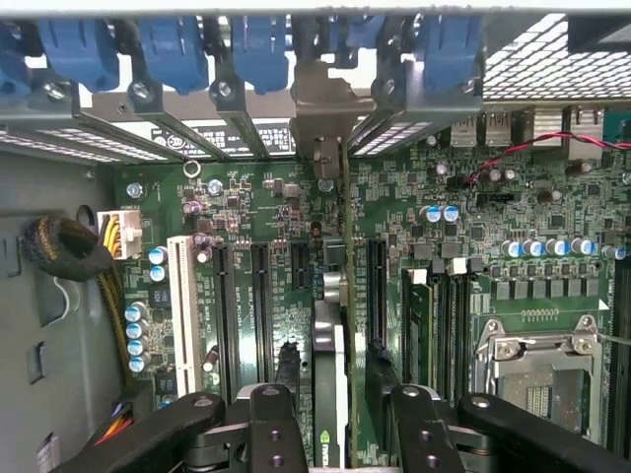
**What distance separates the motherboard at pixel (493, 227) from the camera?
[A] 97 mm
[B] 213 mm**
[B]

**Estimate how far from the lens point (502, 76) is.
[A] 139 mm
[B] 82 mm
[C] 236 mm**
[A]

**How far is point (593, 356) from me, looking through this camera?
[A] 155 mm
[B] 108 mm
[C] 221 mm**
[C]

**Range to point (571, 329)?
[A] 221 mm
[B] 137 mm**
[A]

**Guess how far point (316, 293) is from the lens.
[A] 49 mm
[B] 101 mm
[C] 212 mm
[D] 23 mm**
[C]

**How much distance separates the camera from point (478, 298)?
[A] 124 mm
[B] 216 mm
[C] 71 mm
[D] 378 mm**
[B]

